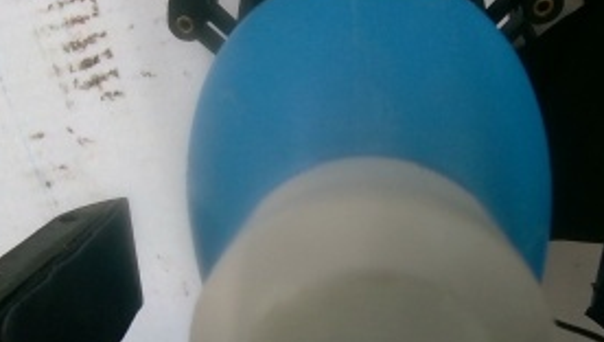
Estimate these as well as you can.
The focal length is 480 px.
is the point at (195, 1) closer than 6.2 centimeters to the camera No
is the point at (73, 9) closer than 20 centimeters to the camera No
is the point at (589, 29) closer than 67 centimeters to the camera Yes
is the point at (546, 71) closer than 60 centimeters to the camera Yes
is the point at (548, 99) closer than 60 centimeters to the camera Yes
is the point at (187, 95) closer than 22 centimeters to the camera No
